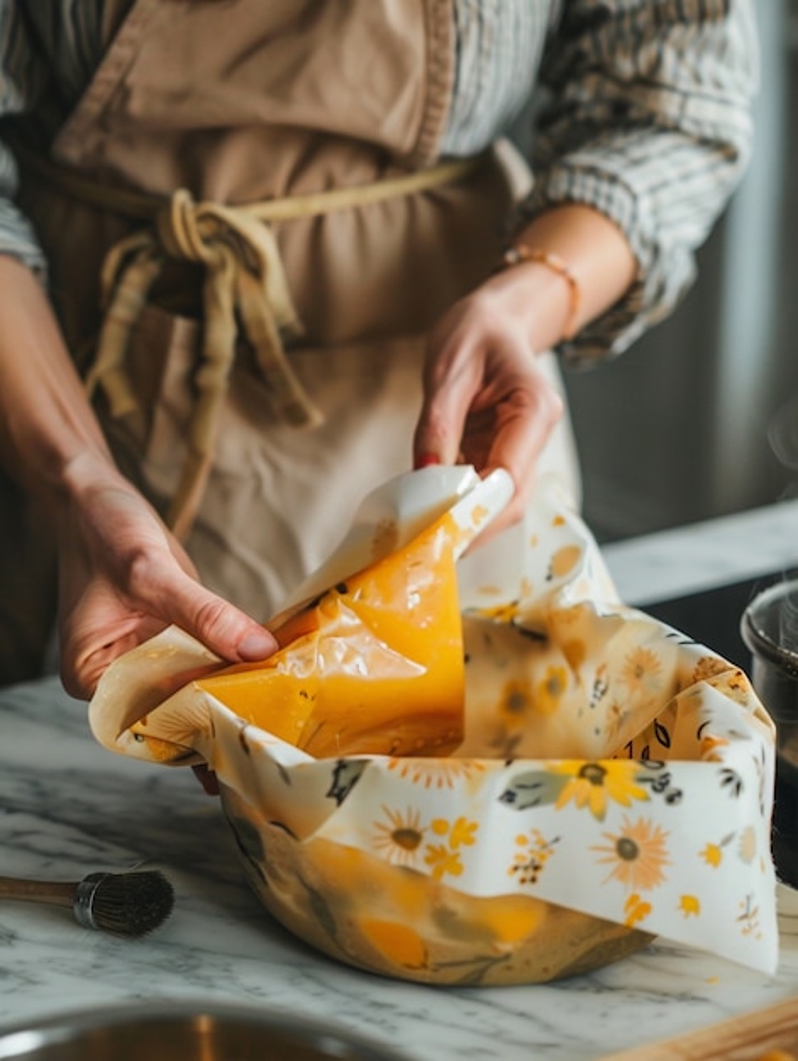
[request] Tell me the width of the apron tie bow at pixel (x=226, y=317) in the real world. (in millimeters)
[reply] 127 mm
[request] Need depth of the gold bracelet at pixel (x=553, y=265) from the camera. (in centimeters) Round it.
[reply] 159 cm
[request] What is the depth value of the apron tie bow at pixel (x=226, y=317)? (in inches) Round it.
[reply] 63 in
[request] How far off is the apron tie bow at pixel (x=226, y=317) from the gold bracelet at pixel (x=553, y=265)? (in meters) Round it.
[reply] 0.22 m
